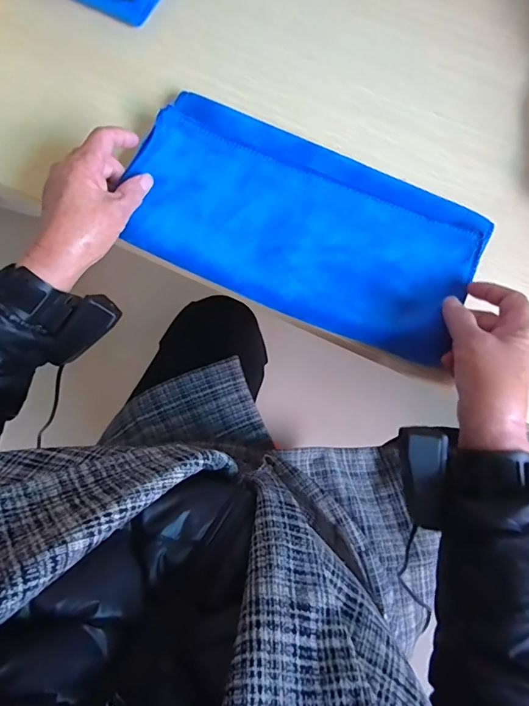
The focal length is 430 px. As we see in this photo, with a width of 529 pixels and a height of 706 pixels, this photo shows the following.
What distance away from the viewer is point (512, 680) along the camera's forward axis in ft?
0.797

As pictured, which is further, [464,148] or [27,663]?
[464,148]

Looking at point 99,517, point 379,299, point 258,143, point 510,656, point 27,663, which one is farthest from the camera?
point 258,143

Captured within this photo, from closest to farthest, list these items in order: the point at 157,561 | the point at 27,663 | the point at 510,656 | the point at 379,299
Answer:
the point at 27,663 → the point at 157,561 → the point at 510,656 → the point at 379,299

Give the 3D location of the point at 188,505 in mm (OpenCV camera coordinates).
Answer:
(-39, 77, 218)

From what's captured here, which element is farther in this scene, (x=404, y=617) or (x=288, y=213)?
(x=404, y=617)

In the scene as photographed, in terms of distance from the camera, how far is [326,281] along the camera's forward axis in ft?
1.267

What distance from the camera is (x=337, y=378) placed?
1.109 metres

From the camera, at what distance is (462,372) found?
320 mm

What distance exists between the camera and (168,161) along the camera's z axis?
41.8cm

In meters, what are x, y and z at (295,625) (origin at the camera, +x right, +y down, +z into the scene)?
(0.012, 0.110, 0.174)

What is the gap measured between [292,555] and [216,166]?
0.355 metres

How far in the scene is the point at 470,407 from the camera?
310 millimetres

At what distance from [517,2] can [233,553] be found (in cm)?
66.6

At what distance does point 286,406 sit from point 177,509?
36.06 inches

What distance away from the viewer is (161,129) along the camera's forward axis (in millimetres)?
421

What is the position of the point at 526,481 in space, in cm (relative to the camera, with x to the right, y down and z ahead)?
(16.9, 8.3, 27.8)

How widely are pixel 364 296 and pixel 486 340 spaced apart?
0.108 m

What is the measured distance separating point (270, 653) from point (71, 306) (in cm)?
29.5

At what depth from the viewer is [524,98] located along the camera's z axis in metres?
0.456

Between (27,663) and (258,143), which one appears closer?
(27,663)

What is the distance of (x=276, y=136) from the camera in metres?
0.430

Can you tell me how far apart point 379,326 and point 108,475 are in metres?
0.253
